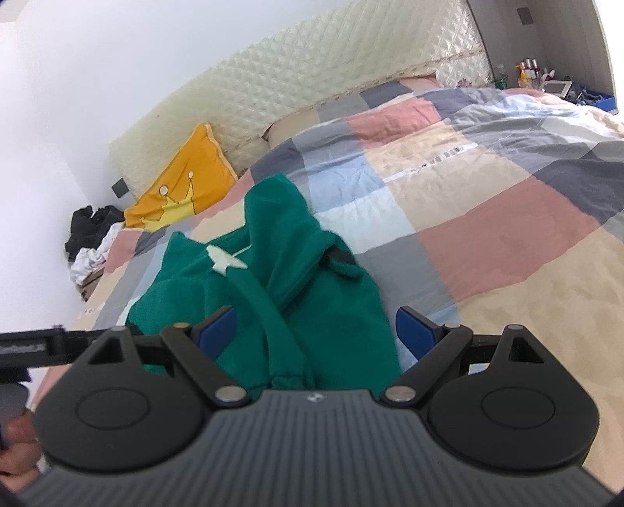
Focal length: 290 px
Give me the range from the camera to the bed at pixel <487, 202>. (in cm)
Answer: The bed at pixel <487, 202> sits about 39.1 centimetres away.
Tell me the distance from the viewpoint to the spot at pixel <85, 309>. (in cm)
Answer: Approximately 76.9 centimetres.
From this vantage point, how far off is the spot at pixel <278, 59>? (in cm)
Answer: Depth: 97.7 centimetres.
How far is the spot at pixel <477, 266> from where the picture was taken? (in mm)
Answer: The camera is 303 millimetres from the spot at pixel <477, 266>.
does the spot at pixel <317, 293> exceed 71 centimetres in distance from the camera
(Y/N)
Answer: N
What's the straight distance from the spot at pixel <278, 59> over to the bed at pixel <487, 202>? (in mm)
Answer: About 973 millimetres apart.
